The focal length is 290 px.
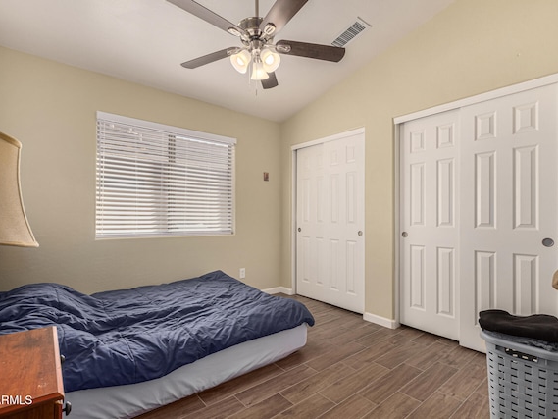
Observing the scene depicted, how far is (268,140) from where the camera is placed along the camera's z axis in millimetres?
4283

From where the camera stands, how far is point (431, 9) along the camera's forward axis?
2.65 metres

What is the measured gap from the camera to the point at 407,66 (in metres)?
2.93

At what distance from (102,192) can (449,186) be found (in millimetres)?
3414

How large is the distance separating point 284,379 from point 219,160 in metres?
2.68

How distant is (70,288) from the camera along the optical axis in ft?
8.14

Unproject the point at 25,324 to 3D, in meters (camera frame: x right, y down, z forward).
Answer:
(-1.48, 0.67, 1.68)

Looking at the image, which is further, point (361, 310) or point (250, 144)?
point (250, 144)

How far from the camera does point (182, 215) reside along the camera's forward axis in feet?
11.6

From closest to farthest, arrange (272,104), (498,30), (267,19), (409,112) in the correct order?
1. (267,19)
2. (498,30)
3. (409,112)
4. (272,104)

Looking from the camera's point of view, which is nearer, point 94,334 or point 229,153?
point 94,334

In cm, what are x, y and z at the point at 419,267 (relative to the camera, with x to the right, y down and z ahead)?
(141, 58, 292)

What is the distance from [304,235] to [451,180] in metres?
1.99

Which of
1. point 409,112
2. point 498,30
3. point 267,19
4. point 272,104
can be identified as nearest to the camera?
point 267,19

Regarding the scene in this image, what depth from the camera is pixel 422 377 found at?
83.5 inches

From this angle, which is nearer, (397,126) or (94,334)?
(94,334)

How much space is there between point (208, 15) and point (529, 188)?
8.54 feet

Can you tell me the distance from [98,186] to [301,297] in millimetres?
2869

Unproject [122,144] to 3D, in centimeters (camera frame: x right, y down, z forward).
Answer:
(-167, -69, 307)

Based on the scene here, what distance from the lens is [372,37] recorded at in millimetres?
2881

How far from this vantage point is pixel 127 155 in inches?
122

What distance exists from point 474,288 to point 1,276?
4.06m

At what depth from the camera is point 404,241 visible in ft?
9.96
